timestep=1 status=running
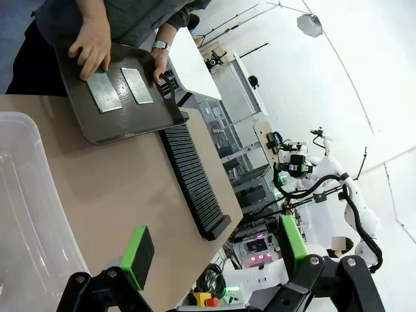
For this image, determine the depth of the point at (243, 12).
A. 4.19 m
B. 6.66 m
A. 4.19 m
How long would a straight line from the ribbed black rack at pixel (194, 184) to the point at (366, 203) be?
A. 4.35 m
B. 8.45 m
A. 4.35 m
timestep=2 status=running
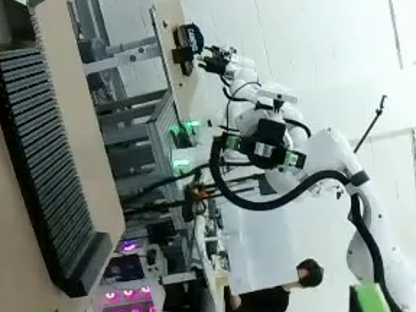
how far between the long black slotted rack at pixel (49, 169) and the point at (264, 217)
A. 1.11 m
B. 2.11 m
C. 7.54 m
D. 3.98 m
B. 2.11 m
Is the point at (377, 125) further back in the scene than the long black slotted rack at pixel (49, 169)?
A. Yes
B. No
A. Yes
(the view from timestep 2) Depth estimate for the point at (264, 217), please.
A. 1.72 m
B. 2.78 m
B. 2.78 m
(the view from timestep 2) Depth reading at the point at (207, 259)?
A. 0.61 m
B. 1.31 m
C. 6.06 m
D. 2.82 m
D. 2.82 m
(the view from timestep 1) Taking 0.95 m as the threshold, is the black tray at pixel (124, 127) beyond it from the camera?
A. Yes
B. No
B. No
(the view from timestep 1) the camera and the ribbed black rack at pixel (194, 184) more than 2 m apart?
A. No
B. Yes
A. No
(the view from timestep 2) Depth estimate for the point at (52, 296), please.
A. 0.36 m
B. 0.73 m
B. 0.73 m
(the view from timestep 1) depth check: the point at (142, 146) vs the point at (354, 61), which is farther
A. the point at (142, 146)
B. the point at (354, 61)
B. the point at (354, 61)
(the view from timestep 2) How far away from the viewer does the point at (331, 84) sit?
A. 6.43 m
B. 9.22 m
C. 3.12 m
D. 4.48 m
D. 4.48 m
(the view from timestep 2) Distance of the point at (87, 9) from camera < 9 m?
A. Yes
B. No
A. Yes
